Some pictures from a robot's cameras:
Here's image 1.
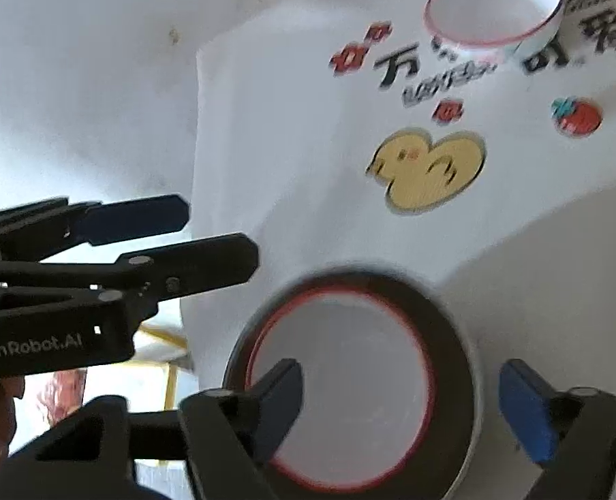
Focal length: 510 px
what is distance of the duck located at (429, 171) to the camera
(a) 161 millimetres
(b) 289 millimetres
(b)
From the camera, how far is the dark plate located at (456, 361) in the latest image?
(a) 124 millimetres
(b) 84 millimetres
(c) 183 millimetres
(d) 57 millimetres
(c)
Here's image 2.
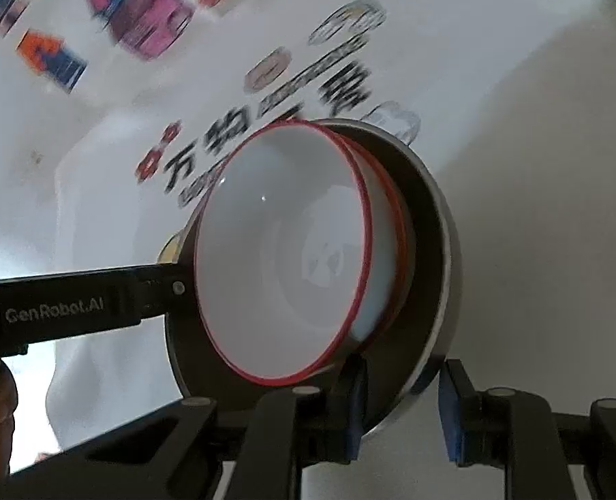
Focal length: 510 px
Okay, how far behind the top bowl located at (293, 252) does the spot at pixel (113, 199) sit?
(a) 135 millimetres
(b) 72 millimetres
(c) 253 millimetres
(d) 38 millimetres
(c)
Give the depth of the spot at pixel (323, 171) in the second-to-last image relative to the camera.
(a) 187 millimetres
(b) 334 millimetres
(b)
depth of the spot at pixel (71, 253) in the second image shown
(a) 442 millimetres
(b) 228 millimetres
(a)
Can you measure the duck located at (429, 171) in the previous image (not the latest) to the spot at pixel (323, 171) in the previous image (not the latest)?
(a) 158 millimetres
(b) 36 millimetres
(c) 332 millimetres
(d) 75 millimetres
(d)
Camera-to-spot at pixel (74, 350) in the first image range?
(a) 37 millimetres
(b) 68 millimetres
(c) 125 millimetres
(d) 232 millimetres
(c)
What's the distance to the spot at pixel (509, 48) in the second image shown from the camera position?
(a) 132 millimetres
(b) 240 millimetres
(b)
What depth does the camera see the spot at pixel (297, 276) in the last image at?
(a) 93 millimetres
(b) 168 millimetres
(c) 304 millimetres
(b)
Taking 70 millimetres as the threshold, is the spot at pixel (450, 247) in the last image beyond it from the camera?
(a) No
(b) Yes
(b)
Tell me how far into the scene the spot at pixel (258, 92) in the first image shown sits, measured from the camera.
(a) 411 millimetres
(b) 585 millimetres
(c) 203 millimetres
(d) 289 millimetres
(a)
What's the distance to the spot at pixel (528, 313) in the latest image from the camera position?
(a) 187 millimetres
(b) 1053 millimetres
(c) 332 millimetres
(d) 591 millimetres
(a)
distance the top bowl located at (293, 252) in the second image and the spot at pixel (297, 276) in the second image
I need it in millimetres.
9 millimetres
